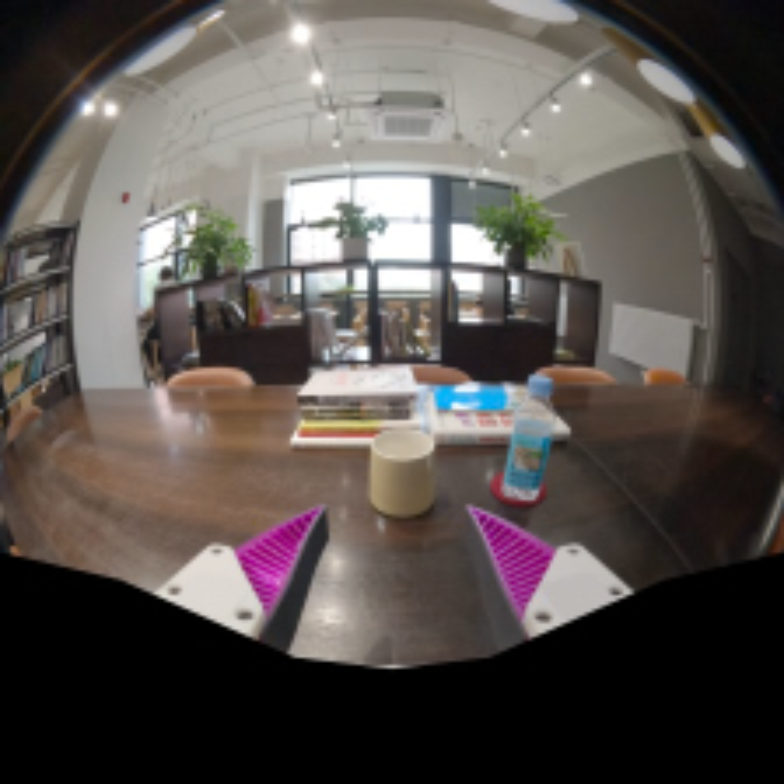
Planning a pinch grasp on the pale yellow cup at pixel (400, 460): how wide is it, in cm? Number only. 7.3
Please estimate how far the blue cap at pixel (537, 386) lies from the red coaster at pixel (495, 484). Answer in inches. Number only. 6.6
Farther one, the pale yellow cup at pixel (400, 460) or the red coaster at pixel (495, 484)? red coaster
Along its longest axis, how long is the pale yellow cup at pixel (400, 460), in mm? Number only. 112
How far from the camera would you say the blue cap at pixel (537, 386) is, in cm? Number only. 34.3
